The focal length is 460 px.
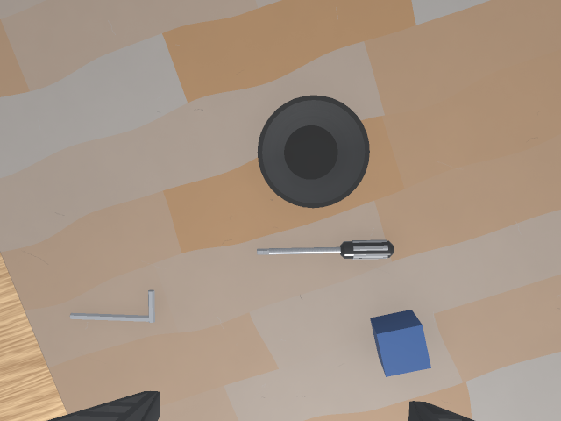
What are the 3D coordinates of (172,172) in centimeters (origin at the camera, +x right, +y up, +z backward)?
(-9.0, 3.2, -38.4)

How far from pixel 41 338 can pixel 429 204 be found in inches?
13.94

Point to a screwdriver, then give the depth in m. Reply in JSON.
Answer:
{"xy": [344, 250], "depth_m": 0.371}

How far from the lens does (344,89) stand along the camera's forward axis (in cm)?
36.9

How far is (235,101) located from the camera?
37.5 centimetres

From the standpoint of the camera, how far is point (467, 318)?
1.272 ft

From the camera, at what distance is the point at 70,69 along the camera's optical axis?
378mm

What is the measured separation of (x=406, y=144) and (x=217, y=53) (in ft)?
0.551

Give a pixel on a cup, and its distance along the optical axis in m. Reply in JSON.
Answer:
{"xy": [313, 151], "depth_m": 0.373}

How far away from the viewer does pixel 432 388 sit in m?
0.397

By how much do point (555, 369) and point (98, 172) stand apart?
0.418 metres

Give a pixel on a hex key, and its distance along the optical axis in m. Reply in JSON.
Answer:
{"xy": [122, 317], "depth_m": 0.397}

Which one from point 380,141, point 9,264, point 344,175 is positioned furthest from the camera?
point 9,264

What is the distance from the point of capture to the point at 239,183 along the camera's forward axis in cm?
38.3

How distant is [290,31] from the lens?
366 mm

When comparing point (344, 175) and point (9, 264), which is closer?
point (344, 175)

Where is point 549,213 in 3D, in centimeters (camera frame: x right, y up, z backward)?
(21.7, -0.2, -37.4)

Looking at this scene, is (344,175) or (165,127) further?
(165,127)

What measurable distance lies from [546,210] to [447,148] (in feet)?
0.312

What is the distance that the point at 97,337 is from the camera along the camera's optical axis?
405mm

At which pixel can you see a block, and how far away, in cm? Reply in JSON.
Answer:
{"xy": [401, 343], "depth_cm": 35.6}
